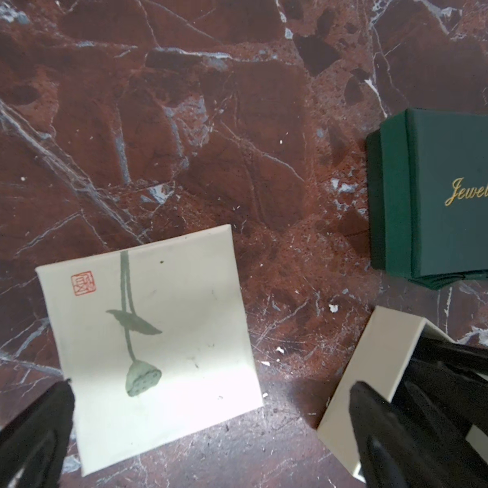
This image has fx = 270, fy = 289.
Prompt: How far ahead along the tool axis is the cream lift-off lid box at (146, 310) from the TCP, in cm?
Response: ~3.6 centimeters

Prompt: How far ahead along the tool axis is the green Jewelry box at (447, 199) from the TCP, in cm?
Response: ~8.0 centimeters

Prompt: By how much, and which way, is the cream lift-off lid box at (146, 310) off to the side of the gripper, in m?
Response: 0.031 meters to the left

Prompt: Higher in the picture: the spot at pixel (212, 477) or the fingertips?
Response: the fingertips

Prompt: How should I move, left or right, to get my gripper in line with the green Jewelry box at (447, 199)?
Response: right

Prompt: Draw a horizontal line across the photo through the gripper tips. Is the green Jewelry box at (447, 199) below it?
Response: no

